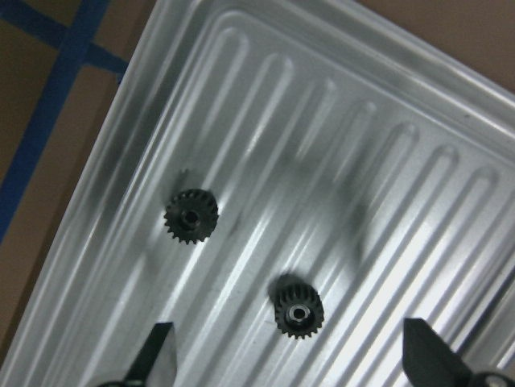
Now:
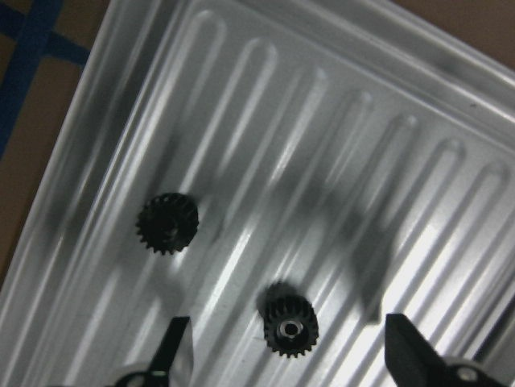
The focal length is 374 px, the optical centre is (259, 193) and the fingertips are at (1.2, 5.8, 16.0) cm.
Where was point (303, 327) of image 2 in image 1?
[310, 312]
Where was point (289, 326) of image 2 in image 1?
[297, 311]
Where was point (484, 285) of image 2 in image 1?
[473, 278]
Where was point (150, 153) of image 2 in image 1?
[177, 153]
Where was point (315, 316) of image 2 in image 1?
[321, 302]
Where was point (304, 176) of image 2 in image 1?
[314, 177]
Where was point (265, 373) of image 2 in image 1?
[274, 354]
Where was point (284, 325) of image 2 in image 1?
[293, 309]
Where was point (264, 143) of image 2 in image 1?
[279, 146]
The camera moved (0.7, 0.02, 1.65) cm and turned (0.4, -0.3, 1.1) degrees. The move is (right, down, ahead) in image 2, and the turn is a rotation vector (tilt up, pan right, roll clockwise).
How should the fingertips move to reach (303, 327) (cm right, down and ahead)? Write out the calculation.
Match in image 1: (310, 312)
Lens distortion: small
With the camera's turn undone = (310, 312) rotated by (-0.4, 0.3, -1.1) degrees = (314, 314)
Disparity in y = 314 − 327 = -13 px
Pixels from centre = 314 − 193 = 121 px
Depth = (focal length × move down − pixels from centre × move ahead) / disparity = (374 × 0.02 − 121 × 1.65) / (-13) = (7.48 − 199.65) / (-13) = -192.17 / (-13) = 14.8 cm
Right of the camera = (x − centre x) × depth / focal length = (303 − 259) × 14.8 / 374 = 1.7 cm
Down from the camera = (y − centre y) × depth / focal length = (327 − 193) × 14.8 / 374 = 5.3 cm
From the fingertips = (right, down, depth) − fingertips = (1.7, 5.3, 14.8) − (1.2, 5.8, 16.0) = (0.5, -0.5, -1.2) cm
Between the fingers? yes
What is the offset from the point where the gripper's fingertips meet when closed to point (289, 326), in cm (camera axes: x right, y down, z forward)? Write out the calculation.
Match in image 1: (297, 311)
Lens distortion: small
With the camera's turn undone = (297, 311) rotated by (-0.4, 0.3, -1.1) degrees = (301, 313)
Disparity in y = 313 − 326 = -13 px
Pixels from centre = 313 − 193 = 120 px
Depth = (focal length × move down − pixels from centre × move ahead) / disparity = (374 × 0.02 − 120 × 1.65) / (-13) = (7.48 − 198) / (-13) = -190.52 / (-13) = 14.7 cm
Right of the camera = (x − centre x) × depth / focal length = (289 − 259) × 14.7 / 374 = 1.2 cm
Down from the camera = (y − centre y) × depth / focal length = (326 − 193) × 14.7 / 374 = 5.2 cm
From the fingertips = (right, down, depth) − fingertips = (1.2, 5.2, 14.7) − (1.2, 5.8, 16.0) = (0.0, -0.6, -1.3) cm
Between the fingers? yes
